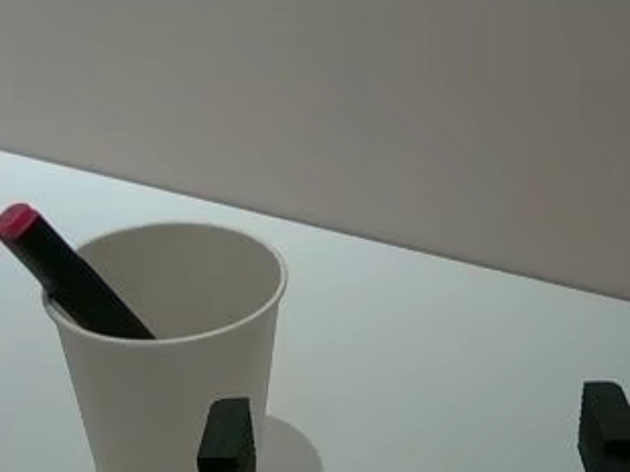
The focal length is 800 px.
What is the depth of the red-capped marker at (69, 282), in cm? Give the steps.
Physical size: about 1.8 cm
Edge pixels: (51, 300), (89, 264)
Size in pixels = sqrt((89 - 51)^2 + (300 - 264)^2) = 52 px
Depth = focal length * physical size / size in pixels = 800 * 1.8 / 52 = 27.7 cm
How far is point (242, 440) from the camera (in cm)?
15.2
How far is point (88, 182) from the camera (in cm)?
61.2
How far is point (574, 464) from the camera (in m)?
0.391
